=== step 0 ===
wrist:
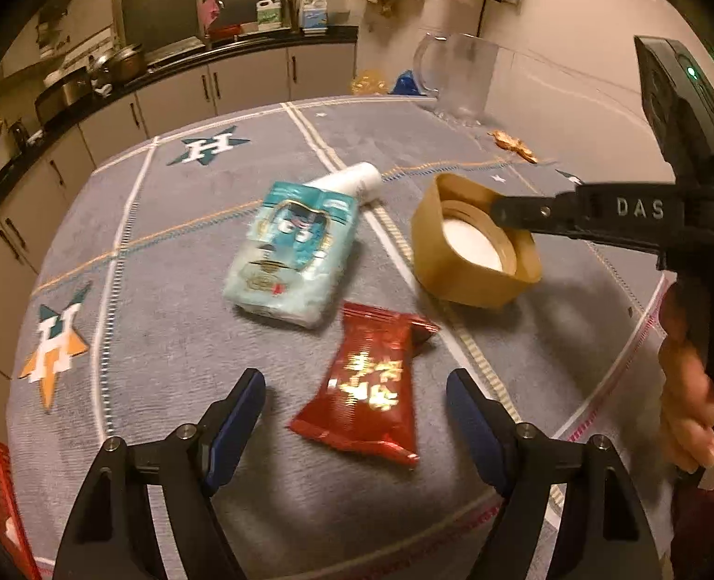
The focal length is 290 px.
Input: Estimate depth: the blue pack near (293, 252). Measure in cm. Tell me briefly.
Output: Roughly 13.9 centimetres.
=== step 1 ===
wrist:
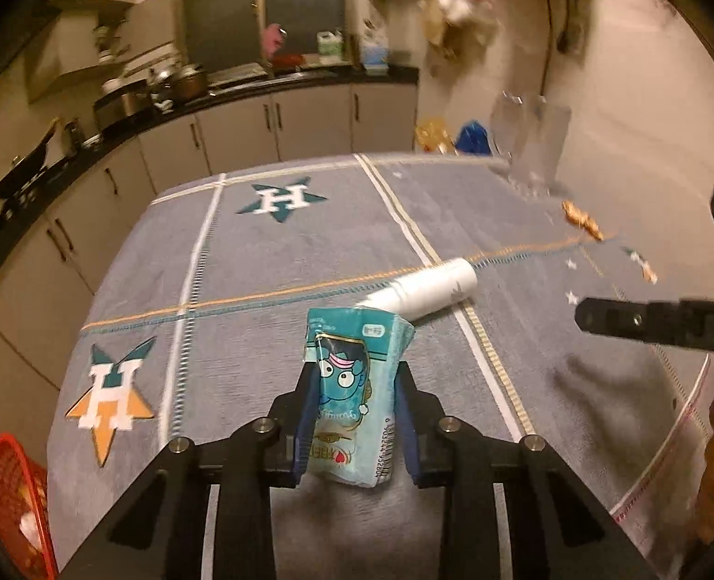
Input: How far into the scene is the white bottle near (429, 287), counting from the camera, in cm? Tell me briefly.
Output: I'd estimate 18.1 centimetres.
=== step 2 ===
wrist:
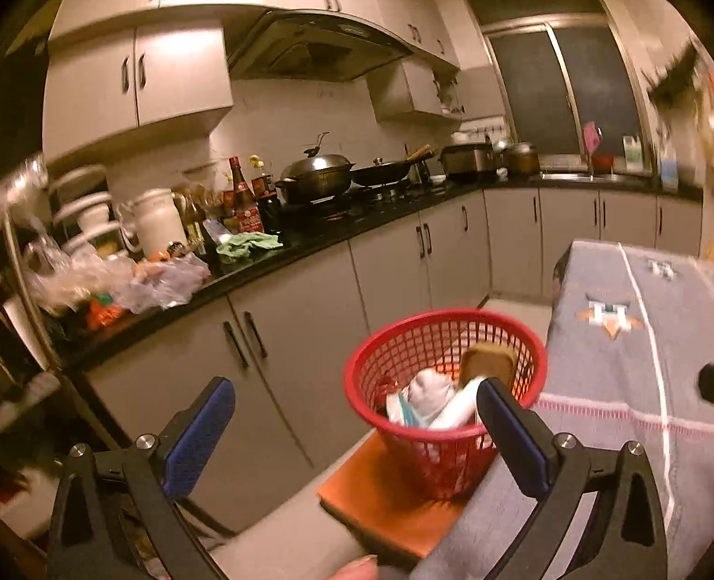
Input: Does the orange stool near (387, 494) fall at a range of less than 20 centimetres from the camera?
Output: Nope
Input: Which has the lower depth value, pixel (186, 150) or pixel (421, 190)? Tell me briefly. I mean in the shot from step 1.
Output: Going with pixel (421, 190).
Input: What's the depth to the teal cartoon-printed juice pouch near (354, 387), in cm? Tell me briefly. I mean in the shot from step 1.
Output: That's 10.8 centimetres.
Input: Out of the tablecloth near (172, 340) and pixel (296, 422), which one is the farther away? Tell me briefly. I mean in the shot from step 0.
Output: The tablecloth near (172, 340) sits farther back.
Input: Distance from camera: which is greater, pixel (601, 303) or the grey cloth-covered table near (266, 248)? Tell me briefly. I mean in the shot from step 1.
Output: I'd go with the grey cloth-covered table near (266, 248).
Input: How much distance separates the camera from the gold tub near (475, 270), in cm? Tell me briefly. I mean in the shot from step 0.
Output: I'd estimate 11.5 centimetres.
